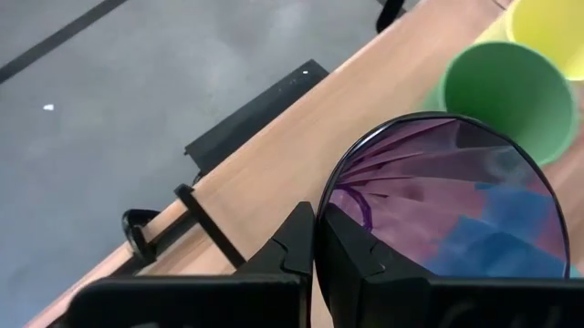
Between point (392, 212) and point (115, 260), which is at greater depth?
Point (115, 260).

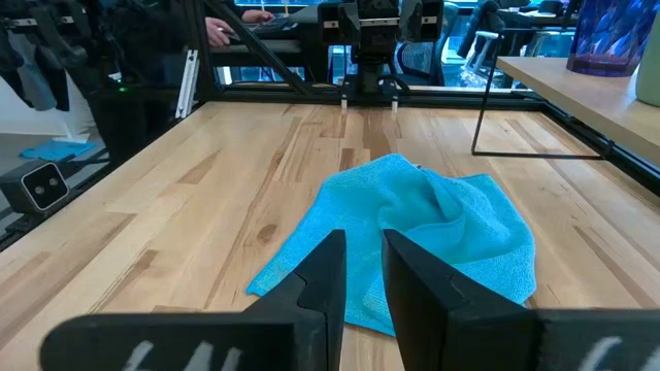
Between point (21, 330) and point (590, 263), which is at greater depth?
Point (590, 263).

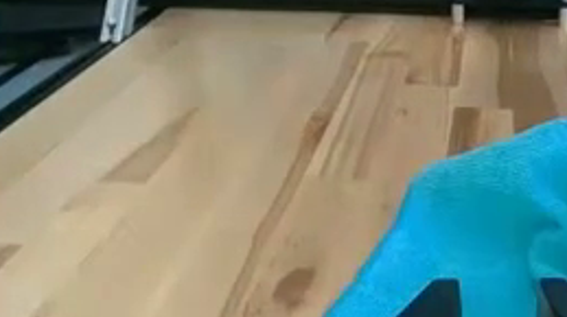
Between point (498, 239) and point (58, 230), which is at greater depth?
Point (58, 230).

